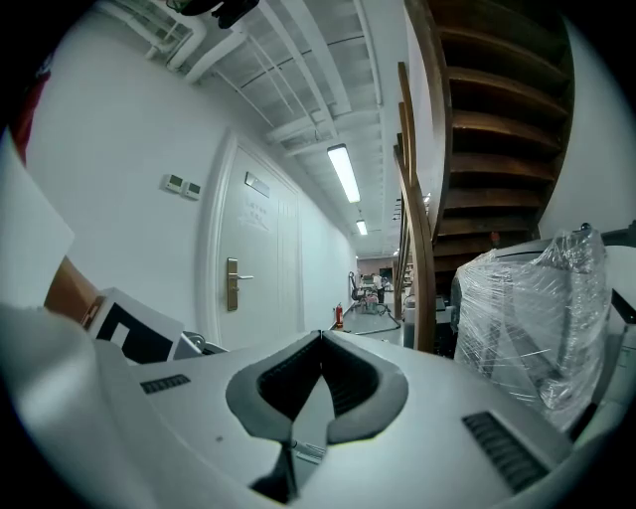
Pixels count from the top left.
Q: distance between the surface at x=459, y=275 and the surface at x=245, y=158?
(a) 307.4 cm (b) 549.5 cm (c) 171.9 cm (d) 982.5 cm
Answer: c
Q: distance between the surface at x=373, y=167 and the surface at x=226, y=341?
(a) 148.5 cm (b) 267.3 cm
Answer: b
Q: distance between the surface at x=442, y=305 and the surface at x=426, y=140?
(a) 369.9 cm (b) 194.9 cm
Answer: b
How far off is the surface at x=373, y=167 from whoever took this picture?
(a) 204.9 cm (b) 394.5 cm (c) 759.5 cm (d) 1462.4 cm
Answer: a
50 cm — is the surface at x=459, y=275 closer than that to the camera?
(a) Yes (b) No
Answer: b
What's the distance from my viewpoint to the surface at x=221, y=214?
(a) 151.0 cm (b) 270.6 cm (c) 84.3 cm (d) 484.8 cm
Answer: c
